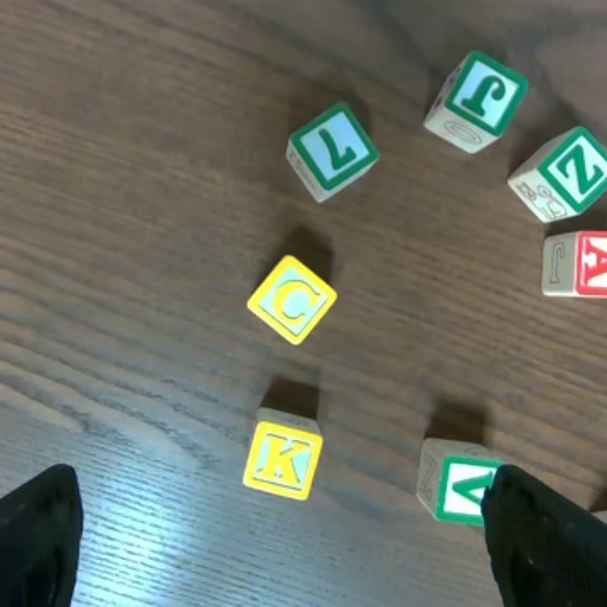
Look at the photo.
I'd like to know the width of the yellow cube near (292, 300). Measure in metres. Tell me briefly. It's about 0.030 m across.
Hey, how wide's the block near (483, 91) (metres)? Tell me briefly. Maybe 0.034 m.
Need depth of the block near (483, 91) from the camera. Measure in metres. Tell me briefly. 0.245 m or so.
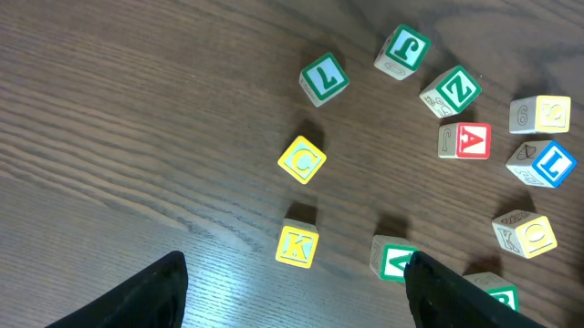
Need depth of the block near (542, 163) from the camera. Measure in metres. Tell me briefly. 0.249 m or so.
